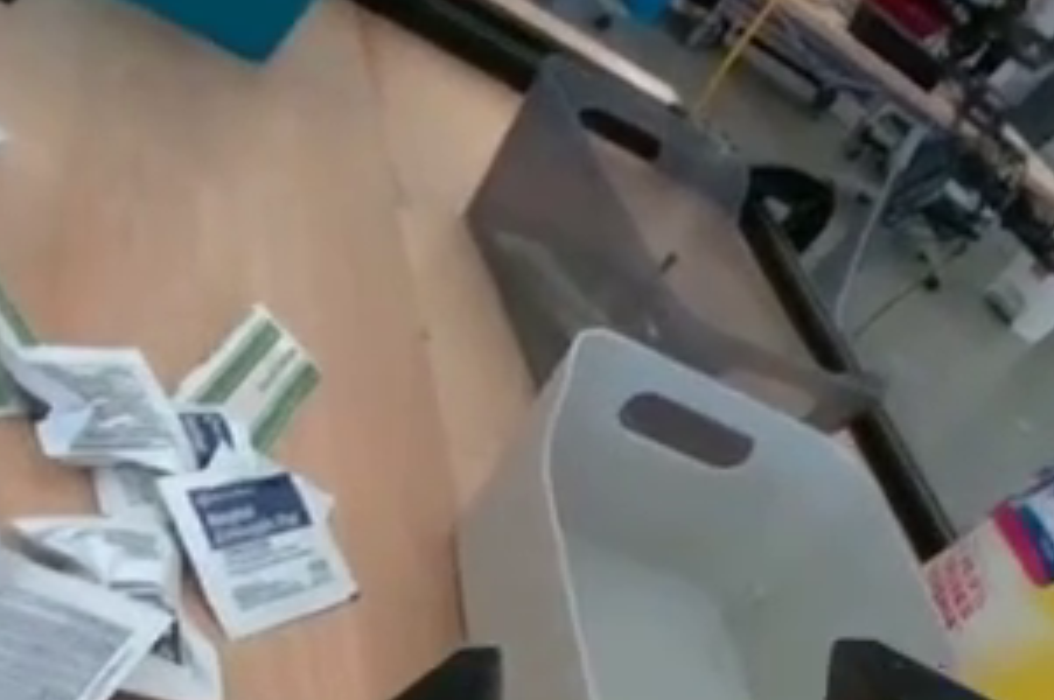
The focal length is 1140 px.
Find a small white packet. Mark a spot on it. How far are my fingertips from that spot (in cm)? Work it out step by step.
Where the fingertips would meet: at (666, 688), depth ≈ 10.9 cm
Small white packet: at (246, 516), depth ≈ 32.1 cm
Forward = object depth - fingertip depth = 32.1 - 10.9 = 21.2 cm
Right of the fingertips ≈ -9.8 cm
Down from the fingertips ≈ -1.2 cm
Distance = √(forward² + right² + down²) = √(21.2² + (-9.8)² + (-1.2)²) = 23.4 cm
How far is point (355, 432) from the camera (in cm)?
39.1
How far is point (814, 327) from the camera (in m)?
0.713
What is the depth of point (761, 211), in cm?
79.6
